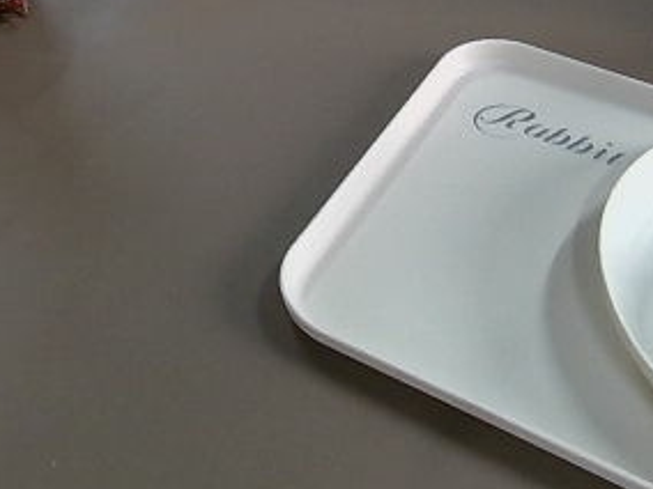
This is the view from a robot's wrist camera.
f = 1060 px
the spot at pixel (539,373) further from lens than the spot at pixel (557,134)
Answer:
no
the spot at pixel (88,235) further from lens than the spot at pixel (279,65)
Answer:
no
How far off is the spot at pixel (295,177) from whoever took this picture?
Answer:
512 millimeters
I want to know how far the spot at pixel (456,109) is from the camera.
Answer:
544 millimeters
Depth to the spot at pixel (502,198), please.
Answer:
502 millimeters
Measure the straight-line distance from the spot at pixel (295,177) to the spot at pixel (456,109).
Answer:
95 millimeters
